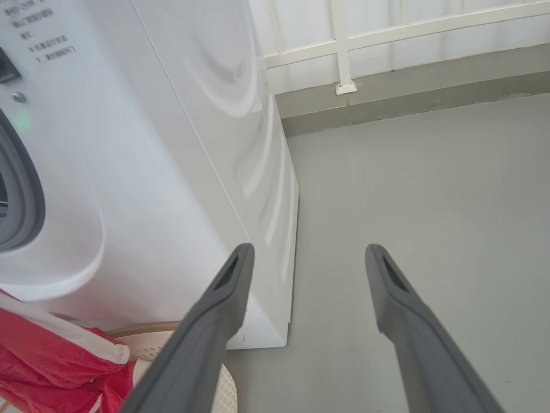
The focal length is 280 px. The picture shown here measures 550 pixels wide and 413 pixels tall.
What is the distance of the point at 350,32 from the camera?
3.015 feet

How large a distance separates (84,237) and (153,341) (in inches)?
7.46

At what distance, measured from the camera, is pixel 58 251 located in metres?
0.354

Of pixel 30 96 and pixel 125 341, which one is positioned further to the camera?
pixel 125 341

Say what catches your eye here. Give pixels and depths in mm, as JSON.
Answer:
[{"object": "white railing", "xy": [341, 45], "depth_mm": 856}, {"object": "low wall ledge", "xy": [449, 86], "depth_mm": 818}]

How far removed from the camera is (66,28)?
0.163 meters

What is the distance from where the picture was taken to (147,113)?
19.8cm

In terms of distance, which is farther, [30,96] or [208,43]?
[208,43]

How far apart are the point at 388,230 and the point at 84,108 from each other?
21.04 inches

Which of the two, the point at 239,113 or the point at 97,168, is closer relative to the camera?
the point at 97,168

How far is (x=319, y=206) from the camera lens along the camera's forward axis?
26.87 inches

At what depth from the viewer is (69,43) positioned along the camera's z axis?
16.9 cm

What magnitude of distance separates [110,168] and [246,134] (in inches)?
7.58

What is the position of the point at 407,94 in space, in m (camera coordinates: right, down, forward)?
(0.421, -0.355, 0.851)

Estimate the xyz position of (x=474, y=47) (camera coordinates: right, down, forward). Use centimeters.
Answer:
(71.6, -57.5, 92.9)

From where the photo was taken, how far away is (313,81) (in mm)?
1022

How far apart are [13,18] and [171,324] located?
36.6 cm

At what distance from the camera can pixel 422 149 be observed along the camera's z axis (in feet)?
2.384
